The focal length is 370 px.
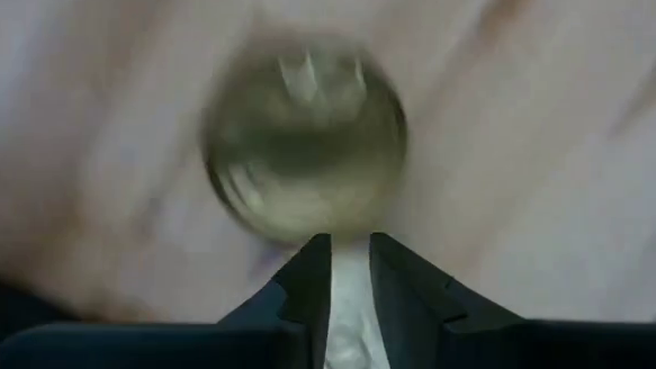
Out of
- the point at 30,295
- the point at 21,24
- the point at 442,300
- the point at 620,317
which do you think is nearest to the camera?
the point at 442,300

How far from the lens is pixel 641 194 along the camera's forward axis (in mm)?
218

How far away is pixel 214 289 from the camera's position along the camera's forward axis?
7.66 inches

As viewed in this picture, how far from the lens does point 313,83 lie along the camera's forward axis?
0.170 metres

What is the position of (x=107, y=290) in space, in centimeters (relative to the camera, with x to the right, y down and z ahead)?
(-11.5, 5.6, 18.6)

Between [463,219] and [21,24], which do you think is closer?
[21,24]

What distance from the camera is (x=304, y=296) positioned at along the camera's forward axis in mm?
67

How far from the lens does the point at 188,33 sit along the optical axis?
0.526 ft

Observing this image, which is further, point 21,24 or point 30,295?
point 30,295

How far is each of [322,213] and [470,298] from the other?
0.403ft

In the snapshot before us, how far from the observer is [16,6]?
148 mm

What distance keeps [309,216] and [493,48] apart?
4.87 inches

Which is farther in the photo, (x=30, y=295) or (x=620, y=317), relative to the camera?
(x=620, y=317)

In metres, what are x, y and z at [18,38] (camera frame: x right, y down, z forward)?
(-0.132, -0.062, 0.151)

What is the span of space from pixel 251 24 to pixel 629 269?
0.268 meters

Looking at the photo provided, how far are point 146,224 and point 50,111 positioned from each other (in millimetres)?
66

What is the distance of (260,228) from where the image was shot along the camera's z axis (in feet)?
0.604

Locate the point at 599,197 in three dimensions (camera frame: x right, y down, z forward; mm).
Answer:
(159, 8, 215)

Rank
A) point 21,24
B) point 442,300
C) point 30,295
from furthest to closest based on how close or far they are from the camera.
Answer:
point 30,295, point 21,24, point 442,300

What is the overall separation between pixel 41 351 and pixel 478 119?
19.6cm

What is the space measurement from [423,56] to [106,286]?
0.651ft

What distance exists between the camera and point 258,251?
19.3 centimetres

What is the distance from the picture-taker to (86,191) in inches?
6.76
